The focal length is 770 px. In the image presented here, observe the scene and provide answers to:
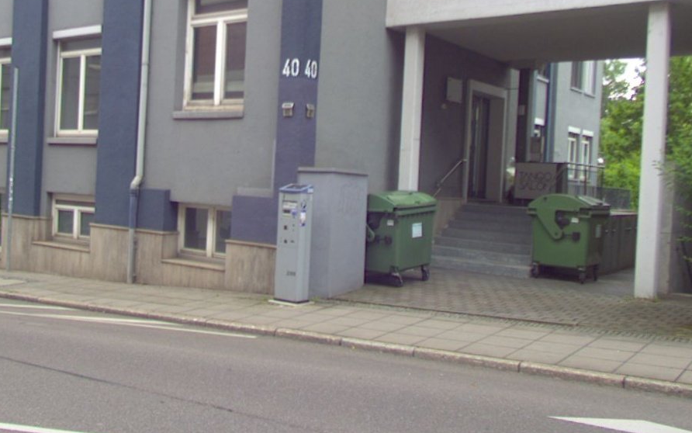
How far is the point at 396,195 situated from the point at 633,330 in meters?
4.10

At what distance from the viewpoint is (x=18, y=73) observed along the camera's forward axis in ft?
50.6

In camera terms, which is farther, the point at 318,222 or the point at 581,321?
the point at 318,222

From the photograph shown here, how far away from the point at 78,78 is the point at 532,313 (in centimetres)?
961

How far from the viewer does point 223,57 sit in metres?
13.1

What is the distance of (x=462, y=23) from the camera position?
13.8m

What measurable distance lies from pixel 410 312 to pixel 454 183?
265 inches

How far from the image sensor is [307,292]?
11316mm

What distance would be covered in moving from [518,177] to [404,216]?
23.6 feet

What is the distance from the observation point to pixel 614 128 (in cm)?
5725

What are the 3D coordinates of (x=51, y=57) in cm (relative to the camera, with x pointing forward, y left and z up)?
(1516, 606, 320)

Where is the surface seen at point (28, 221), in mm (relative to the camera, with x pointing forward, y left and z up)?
(15279, 6566, -126)

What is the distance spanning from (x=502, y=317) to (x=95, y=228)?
25.4 ft

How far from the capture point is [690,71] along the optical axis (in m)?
56.5

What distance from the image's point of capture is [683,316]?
10754mm

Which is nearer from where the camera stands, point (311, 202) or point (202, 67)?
point (311, 202)

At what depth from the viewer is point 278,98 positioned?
12142mm

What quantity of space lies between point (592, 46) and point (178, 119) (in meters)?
8.63

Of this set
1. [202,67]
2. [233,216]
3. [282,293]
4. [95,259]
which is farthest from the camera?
[202,67]

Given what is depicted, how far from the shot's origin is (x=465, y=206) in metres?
17.0

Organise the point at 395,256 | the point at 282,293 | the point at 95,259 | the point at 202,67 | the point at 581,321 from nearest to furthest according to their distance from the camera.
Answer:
the point at 581,321
the point at 282,293
the point at 395,256
the point at 95,259
the point at 202,67

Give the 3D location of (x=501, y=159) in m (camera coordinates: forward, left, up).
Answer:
(19.09, -3.57, 1.33)

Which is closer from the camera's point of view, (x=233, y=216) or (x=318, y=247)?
(x=318, y=247)
